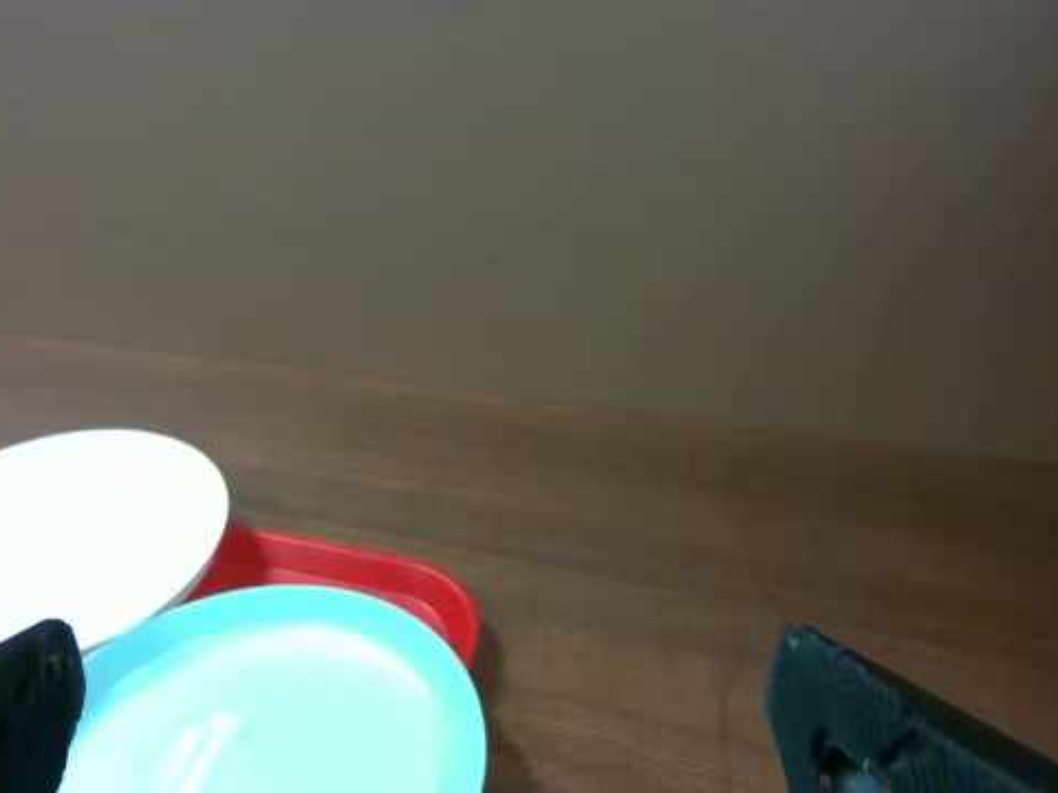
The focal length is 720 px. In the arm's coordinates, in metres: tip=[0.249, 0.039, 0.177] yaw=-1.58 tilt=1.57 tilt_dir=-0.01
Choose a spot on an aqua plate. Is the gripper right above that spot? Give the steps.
Aqua plate: pixel (278, 694)
Spot straight below the gripper: below the image
Error right in the image ≈ -0.058 m
Error up in the image ≈ 0.154 m
Image right, in the arm's axes = (cos(yaw), sin(yaw)) = (cos(-1.58), sin(-1.58)) = (-0.009, -1.000)
Image up, in the arm's axes = (-sin(yaw), cos(yaw)) = (1.000, -0.009)
Move = error right × image right + error up × image up = -0.058 × (-0.009, -1.000) + 0.154 × (1.000, -0.009) = (0.155, 0.057) m
Target = tip + move = (0.249, 0.039) + (0.155, 0.057) = (0.404, 0.096) m
Distance to move = √(0.155² + 0.057²) = 0.165 m
Lined up (within 0.02 m)? 0.165 ≥ 0.02, so no
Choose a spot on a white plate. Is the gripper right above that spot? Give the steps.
White plate: pixel (36, 540)
Spot straight below the gripper: below the image
Error right in the image ≈ -0.217 m
Error up in the image ≈ 0.260 m
Image right, in the arm's axes = (cos(yaw), sin(yaw)) = (cos(-1.58), sin(-1.58)) = (-0.009, -1.000)
Image up, in the arm's axes = (-sin(yaw), cos(yaw)) = (1.000, -0.009)
Move = error right × image right + error up × image up = -0.217 × (-0.009, -1.000) + 0.260 × (1.000, -0.009) = (0.262, 0.215) m
Target = tip + move = (0.249, 0.039) + (0.262, 0.215) = (0.511, 0.254) m
Distance to move = √(0.262² + 0.215²) = 0.339 m
Lined up (within 0.02 m)? 0.339 ≥ 0.02, so no
